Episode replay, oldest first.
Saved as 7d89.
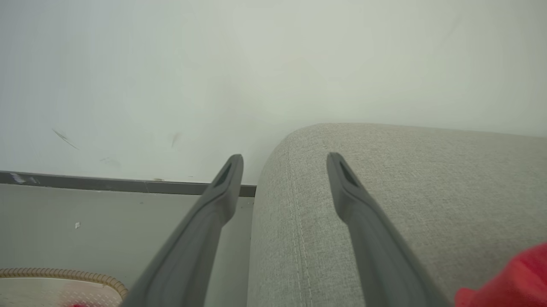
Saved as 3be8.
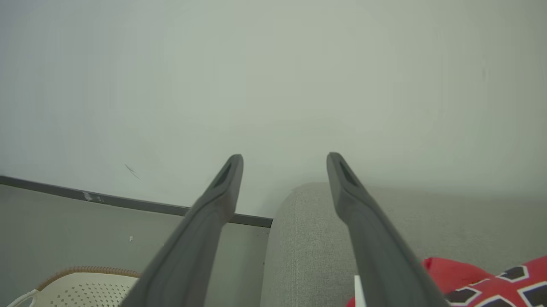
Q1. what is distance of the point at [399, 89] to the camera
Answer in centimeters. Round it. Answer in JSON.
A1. {"result_cm": 42}

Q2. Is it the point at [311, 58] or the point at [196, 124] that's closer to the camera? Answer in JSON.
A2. {"result": "point at [311, 58]"}

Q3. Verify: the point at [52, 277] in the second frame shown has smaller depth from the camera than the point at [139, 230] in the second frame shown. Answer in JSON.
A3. {"result": true}

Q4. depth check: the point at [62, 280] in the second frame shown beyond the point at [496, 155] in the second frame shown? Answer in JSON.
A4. {"result": false}

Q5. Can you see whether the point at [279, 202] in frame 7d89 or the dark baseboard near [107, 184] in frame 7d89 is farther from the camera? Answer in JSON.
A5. {"result": "dark baseboard near [107, 184] in frame 7d89"}

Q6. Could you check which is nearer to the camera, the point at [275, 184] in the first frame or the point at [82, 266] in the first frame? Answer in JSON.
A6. {"result": "point at [275, 184] in the first frame"}

